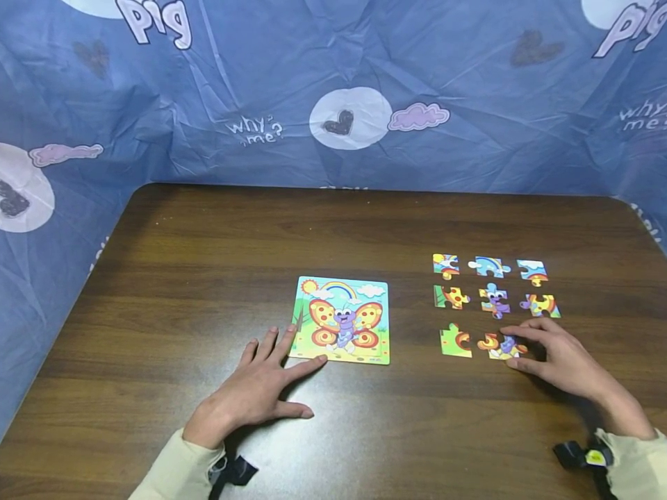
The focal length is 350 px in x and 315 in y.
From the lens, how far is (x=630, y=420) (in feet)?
1.288

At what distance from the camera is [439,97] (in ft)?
1.699

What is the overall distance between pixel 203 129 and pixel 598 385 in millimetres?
653

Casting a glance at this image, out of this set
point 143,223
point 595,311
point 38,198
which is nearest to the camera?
point 38,198

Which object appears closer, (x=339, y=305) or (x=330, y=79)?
(x=330, y=79)

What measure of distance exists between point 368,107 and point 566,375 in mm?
466

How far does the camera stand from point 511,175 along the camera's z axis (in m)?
0.674

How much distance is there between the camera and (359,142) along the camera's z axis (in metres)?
0.584

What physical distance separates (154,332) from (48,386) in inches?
5.90

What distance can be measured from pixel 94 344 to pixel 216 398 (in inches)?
9.86

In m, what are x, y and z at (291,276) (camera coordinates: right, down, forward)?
(-0.071, 0.050, 0.586)

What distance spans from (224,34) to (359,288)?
16.95 inches

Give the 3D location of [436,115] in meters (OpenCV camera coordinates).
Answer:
(0.158, -0.229, 0.547)

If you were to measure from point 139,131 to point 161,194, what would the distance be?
0.162 m

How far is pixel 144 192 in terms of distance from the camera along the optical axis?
2.306ft

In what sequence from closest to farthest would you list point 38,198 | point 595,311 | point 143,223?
point 38,198, point 595,311, point 143,223

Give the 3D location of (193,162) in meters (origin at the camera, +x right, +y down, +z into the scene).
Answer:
(-0.256, -0.178, 0.629)

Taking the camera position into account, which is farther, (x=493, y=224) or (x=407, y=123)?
(x=493, y=224)

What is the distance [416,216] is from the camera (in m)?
0.691

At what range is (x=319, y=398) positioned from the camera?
473 mm

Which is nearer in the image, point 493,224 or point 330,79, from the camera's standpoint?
point 330,79

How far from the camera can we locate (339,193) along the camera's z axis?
724mm

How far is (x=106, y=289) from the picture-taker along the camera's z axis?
0.558m
